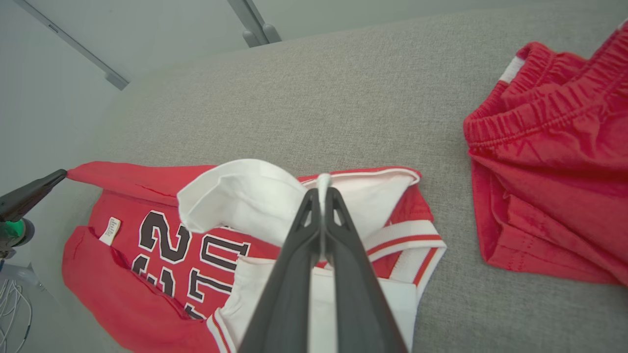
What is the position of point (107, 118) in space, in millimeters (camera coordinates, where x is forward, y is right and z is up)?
(504, -439, 120)

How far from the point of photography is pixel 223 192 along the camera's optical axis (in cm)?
12.3

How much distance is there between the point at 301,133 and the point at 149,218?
0.194m

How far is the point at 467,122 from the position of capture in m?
0.146

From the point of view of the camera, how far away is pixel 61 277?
0.339 meters

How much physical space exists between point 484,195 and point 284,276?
0.146 m

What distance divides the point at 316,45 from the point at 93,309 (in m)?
0.401

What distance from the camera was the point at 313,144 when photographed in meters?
0.226

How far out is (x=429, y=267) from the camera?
0.146 metres

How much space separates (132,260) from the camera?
25.8 centimetres

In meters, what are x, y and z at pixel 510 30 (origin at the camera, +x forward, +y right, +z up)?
(0.209, 0.176, 0.130)

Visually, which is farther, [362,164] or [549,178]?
[362,164]

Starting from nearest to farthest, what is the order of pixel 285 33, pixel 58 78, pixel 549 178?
pixel 549 178
pixel 285 33
pixel 58 78

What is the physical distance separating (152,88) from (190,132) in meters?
0.245

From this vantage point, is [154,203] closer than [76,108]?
Yes

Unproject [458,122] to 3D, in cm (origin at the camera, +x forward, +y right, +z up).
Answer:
(18.2, 11.0, 4.0)

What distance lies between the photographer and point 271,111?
0.898 feet

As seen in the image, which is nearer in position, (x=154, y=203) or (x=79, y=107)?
(x=154, y=203)

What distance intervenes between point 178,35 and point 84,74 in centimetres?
64.7

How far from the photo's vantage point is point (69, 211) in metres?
0.394

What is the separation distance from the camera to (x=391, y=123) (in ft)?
0.671

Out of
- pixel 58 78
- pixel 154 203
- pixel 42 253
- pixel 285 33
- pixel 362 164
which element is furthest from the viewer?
pixel 58 78

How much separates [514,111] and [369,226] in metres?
0.102
